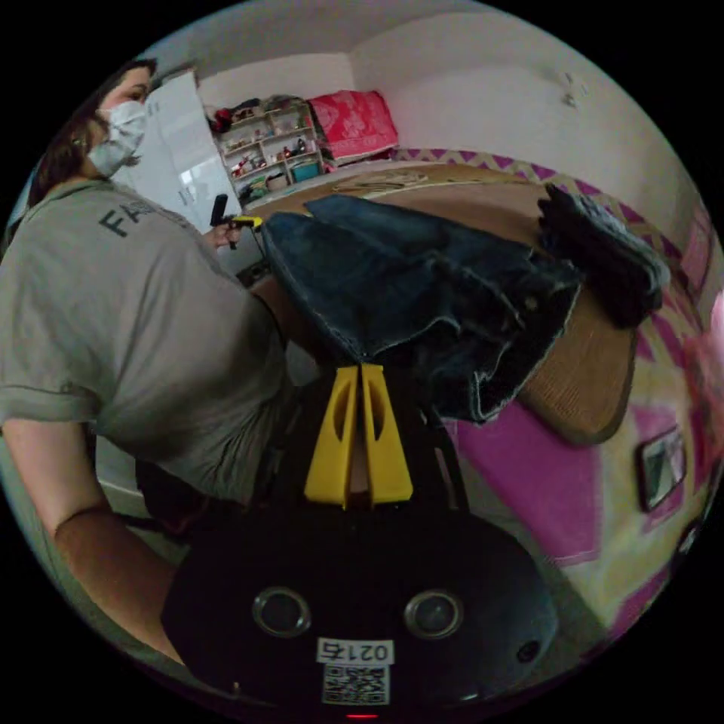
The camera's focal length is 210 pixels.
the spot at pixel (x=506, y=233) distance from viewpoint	17.5 in.
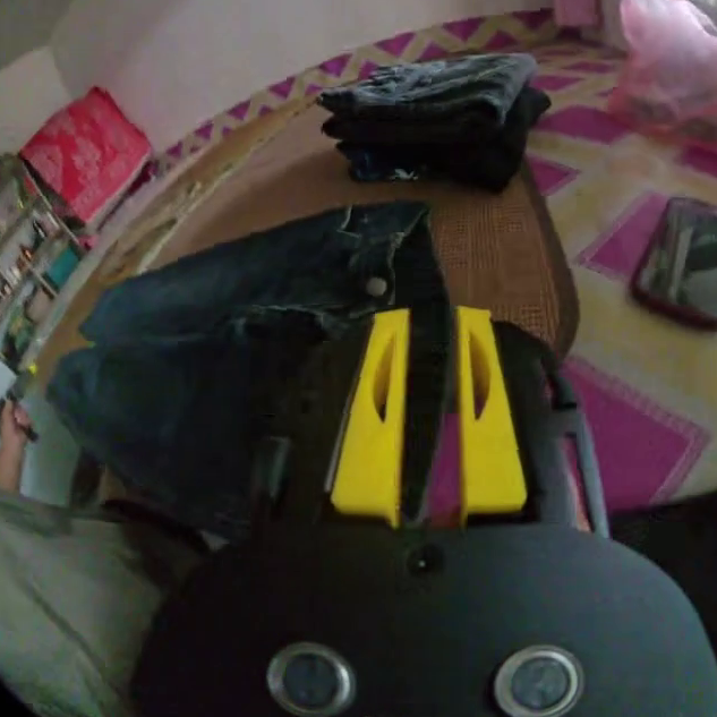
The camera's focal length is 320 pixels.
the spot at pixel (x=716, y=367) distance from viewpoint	6.1 in.
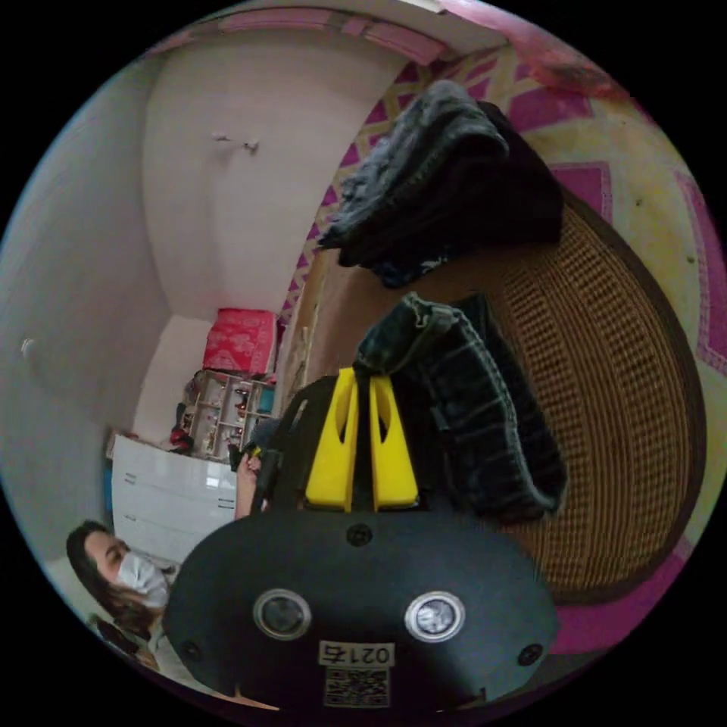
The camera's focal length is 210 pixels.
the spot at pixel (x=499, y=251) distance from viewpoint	8.2 in.
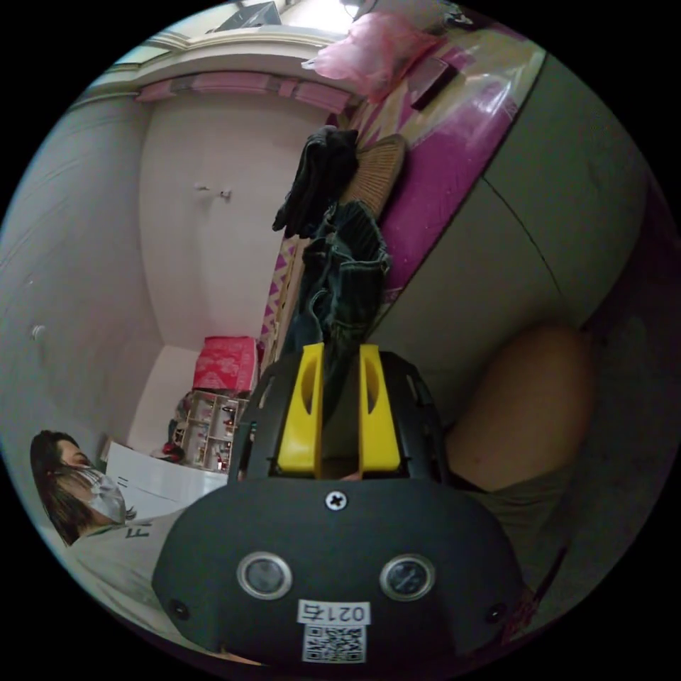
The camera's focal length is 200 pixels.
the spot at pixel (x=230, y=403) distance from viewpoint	115.6 in.
